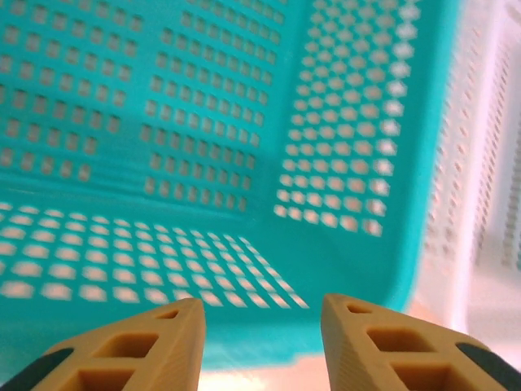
<question>If you covered the half of the photo that does show the part of the white basket at <475, 142>, which half would stay visible, left or right?</question>
<answer>Left.</answer>
<question>In standard image coordinates, is the x value of the white basket at <475, 142> greater than half the image width?</question>
<answer>Yes.</answer>
